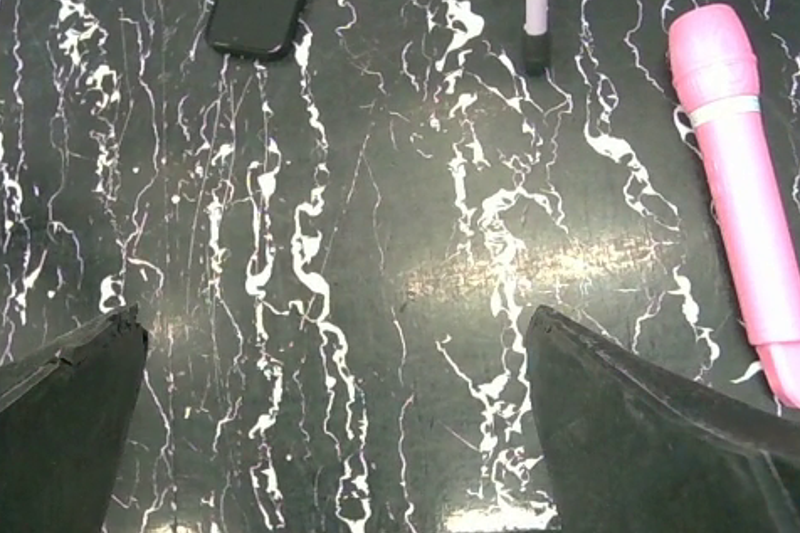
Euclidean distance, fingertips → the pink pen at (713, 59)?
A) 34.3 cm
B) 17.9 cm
A
